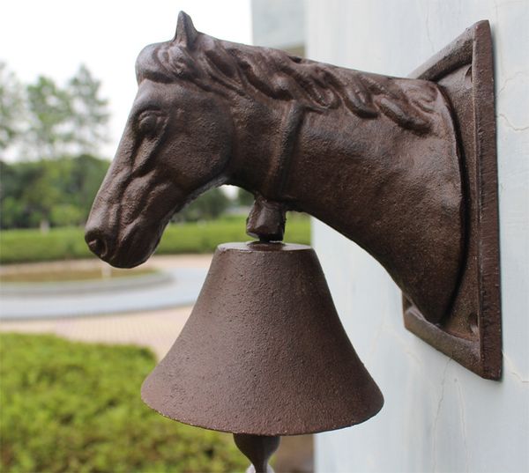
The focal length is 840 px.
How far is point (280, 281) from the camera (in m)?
0.407
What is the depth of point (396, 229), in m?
0.411
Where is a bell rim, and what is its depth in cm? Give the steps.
Pixel: (270, 432)
Opposite edges: (145, 403), (374, 416)
Size in pixels = √((374 - 145)² + (416 - 403)²) = 229 px
Actual size ≈ 10.2 cm
Depth = focal length × actual size / size in pixels = 840 × 10.2 / 229 = 37.4 cm
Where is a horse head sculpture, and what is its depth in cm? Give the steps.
Pixel: (292, 158)
Opposite edges: (128, 123), (464, 192)
Size in pixels = √((464 - 128)² + (192 - 123)²) = 343 px
Actual size ≈ 16.4 cm
Depth = focal length × actual size / size in pixels = 840 × 16.4 / 343 = 40.2 cm
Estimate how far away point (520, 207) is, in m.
0.365
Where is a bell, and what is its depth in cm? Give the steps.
Pixel: (264, 353)
Opposite edges: (232, 244), (286, 434)
Size in pixels = √((286 - 232)² + (434 - 244)²) = 198 px
Actual size ≈ 9.5 cm
Depth = focal length × actual size / size in pixels = 840 × 9.5 / 198 = 40.3 cm
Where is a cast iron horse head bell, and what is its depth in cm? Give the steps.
Pixel: (322, 175)
Opposite edges: (145, 383), (491, 77)
Size in pixels = √((491 - 145)² + (383 - 77)²) = 462 px
Actual size ≈ 22.1 cm
Depth = focal length × actual size / size in pixels = 840 × 22.1 / 462 = 40.2 cm
